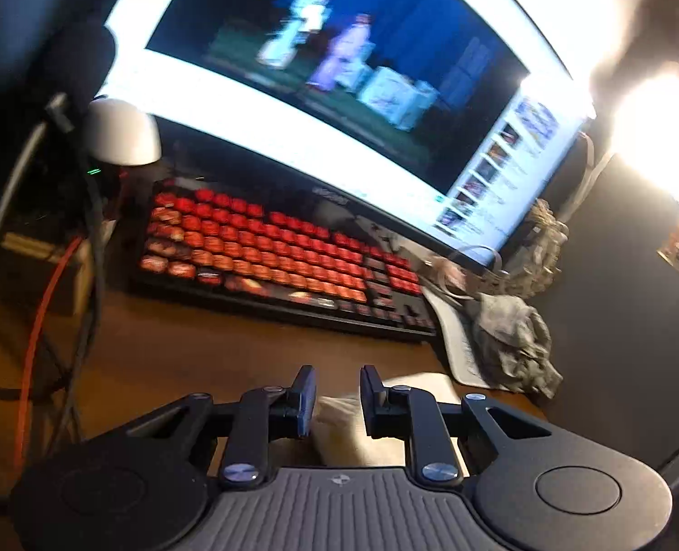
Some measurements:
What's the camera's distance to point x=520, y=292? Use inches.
Looks like 21.4in.
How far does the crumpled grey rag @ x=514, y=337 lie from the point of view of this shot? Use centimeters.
43.0cm.
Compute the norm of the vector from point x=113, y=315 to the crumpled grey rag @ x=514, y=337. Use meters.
Roughly 0.474m in a straight line.
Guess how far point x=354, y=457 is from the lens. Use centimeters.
I'd estimate 19.3cm.
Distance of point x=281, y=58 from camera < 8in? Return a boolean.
False
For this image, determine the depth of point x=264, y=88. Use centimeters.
Somewhere near 28.4cm.
